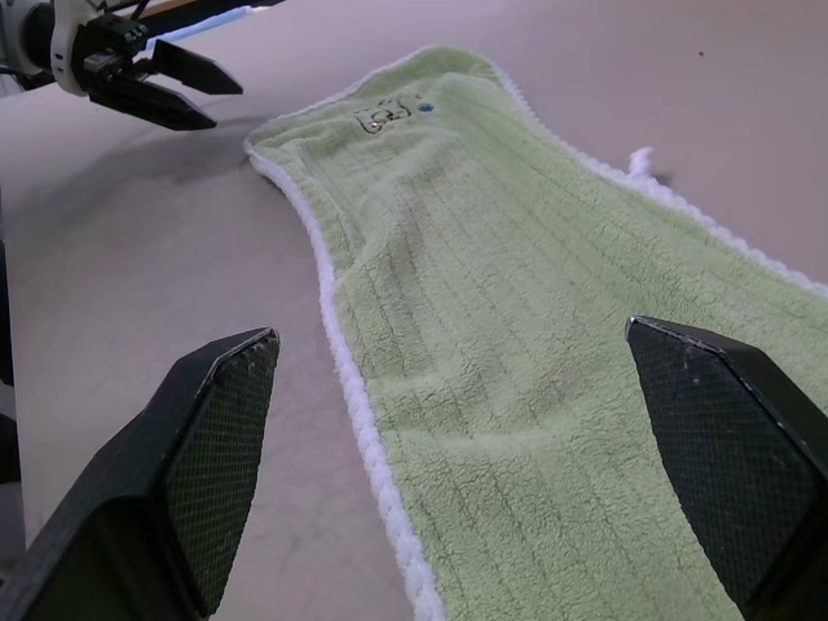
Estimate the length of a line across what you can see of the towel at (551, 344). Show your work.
Actual span ≈ 17.3 cm
Edges: (352, 417), (778, 262)
Apparent span = sqrt((778 - 352)^2 + (417 - 262)^2) = 453 px
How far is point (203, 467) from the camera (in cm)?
6.5
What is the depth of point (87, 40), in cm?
33.1
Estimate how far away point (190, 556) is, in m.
0.06
